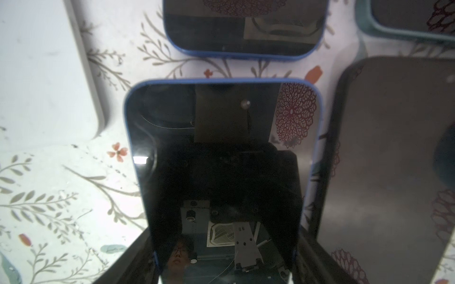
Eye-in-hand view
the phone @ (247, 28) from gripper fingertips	9.9 cm.
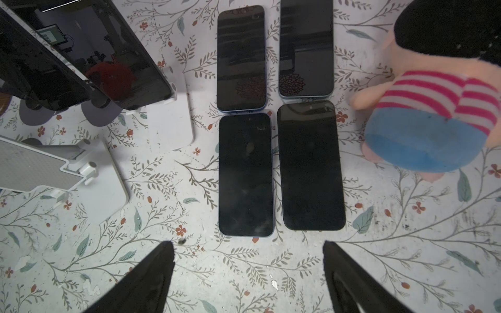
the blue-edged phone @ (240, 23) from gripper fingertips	28.0 cm.
